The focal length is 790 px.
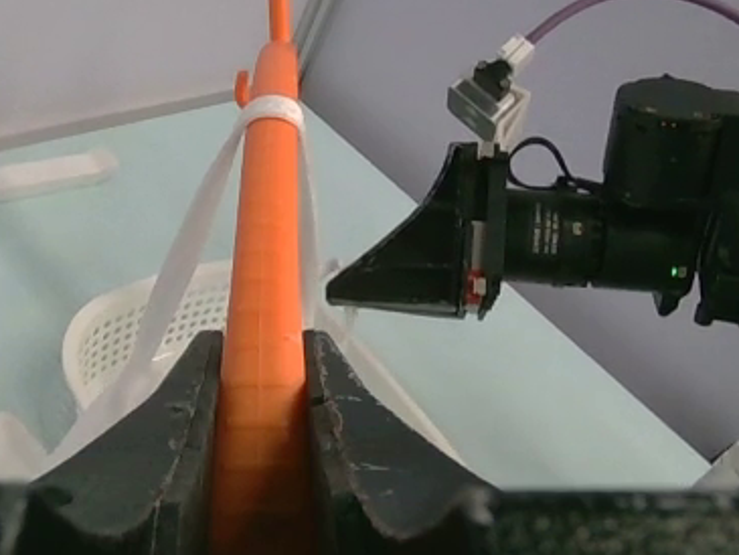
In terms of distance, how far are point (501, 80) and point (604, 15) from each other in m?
0.447

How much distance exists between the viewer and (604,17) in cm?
86.9

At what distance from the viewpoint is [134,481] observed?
0.256ft

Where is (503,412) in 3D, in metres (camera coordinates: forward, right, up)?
(0.817, 0.131, -0.134)

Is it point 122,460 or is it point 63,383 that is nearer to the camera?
point 122,460

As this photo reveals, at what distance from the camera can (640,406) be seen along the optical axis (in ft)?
3.031

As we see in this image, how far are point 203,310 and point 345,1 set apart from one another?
0.557 m

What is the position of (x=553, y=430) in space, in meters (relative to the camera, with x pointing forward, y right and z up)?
(0.830, 0.183, -0.154)

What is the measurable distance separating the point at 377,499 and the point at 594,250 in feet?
1.347

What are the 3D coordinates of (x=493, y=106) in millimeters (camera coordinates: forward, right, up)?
(490, 74, 104)

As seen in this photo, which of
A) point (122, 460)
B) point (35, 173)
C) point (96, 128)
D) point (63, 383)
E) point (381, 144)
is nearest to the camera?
point (122, 460)

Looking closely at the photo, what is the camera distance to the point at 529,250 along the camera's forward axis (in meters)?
0.462

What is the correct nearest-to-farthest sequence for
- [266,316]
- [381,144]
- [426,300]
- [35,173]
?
[266,316]
[426,300]
[35,173]
[381,144]

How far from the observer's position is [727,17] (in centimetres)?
80.5

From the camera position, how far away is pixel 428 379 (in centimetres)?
80.2

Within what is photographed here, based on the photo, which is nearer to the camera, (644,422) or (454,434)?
(454,434)

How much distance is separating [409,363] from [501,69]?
0.385 meters

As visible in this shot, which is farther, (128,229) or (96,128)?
(96,128)

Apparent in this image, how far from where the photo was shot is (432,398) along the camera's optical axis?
2.576 ft

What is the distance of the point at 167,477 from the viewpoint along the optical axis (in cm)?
8.0

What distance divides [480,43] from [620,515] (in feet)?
3.189

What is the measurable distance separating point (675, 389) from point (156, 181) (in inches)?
24.82

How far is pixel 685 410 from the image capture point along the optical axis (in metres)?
0.950
